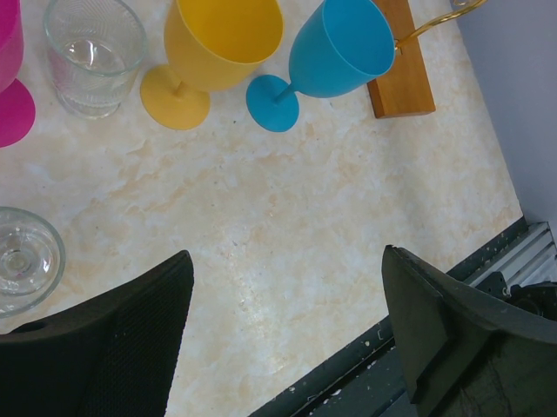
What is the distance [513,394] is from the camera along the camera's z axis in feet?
0.208

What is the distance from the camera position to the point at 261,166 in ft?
1.495

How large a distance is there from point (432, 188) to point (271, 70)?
319 millimetres

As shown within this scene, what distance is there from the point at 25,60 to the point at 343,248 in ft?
1.310

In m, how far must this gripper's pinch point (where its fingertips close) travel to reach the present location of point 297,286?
0.316

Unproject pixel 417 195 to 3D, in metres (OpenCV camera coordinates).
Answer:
(0.218, -0.021, 0.581)

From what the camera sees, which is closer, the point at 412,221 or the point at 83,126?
the point at 83,126

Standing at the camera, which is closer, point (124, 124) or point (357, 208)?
point (124, 124)

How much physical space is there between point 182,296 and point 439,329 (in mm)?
84

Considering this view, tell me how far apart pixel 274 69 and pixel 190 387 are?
1.264 feet

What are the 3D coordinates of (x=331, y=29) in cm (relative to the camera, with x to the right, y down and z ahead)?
(5.3, -18.0, 37.6)

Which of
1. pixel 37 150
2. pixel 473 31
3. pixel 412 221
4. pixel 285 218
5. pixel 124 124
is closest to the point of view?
pixel 37 150

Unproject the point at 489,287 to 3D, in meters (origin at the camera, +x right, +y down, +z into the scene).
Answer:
(0.361, 0.134, 0.625)

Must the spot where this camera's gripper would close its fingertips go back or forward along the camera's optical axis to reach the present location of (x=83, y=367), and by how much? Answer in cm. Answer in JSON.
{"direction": "back", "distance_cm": 8.0}

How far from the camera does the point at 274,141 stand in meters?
0.469

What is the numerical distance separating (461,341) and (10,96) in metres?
0.401

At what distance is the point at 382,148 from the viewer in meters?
0.558

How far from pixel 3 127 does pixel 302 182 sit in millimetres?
310

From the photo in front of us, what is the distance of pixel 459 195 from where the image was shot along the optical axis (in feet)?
2.071

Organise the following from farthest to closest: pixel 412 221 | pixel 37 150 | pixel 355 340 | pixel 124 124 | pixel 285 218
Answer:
pixel 412 221
pixel 355 340
pixel 285 218
pixel 124 124
pixel 37 150

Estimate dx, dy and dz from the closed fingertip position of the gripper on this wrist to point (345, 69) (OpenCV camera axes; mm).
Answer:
(53, -141, 175)

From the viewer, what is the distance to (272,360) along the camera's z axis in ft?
1.401

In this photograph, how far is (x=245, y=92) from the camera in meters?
0.459

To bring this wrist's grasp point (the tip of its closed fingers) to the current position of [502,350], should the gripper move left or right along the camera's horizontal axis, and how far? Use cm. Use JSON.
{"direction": "right", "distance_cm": 3.5}

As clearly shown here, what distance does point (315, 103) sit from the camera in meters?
0.508

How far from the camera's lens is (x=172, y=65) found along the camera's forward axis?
30.5cm
